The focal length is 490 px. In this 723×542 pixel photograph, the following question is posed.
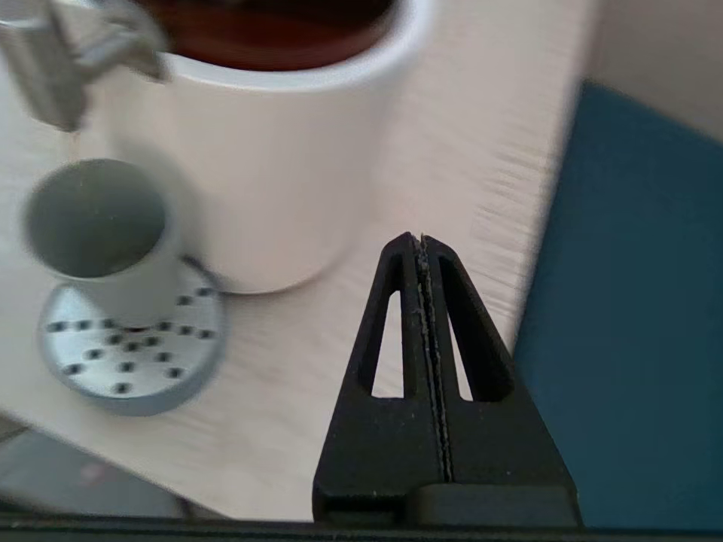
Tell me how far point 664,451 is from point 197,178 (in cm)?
81.9

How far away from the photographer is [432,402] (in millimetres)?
79

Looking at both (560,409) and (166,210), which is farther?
(560,409)

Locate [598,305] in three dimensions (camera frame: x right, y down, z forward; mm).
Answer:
(427, 62, 869)

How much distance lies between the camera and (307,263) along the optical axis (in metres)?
0.398

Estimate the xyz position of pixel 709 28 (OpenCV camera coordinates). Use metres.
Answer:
(0.761, -0.531, 1.047)

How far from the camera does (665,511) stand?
71.8 cm

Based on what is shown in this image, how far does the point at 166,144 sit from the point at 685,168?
1179mm

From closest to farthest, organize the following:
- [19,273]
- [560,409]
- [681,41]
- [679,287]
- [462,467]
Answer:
[462,467] → [19,273] → [560,409] → [679,287] → [681,41]

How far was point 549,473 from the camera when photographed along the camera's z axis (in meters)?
0.068

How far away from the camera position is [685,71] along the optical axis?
1.137 m

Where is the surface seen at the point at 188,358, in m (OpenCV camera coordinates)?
(-0.122, 0.062, 0.349)

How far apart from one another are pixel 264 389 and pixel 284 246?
12.2cm

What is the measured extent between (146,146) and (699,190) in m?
1.168

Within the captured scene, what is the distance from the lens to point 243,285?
0.400m

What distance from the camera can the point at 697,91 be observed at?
115.8cm

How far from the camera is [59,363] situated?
33.1 centimetres

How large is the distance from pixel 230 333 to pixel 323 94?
0.787 ft

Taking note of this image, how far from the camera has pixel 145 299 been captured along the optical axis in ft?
0.999

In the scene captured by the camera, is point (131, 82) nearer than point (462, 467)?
No

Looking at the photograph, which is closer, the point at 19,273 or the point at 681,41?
the point at 19,273

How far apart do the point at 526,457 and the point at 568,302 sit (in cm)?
86.3

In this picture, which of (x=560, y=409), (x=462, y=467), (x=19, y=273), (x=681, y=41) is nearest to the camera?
(x=462, y=467)
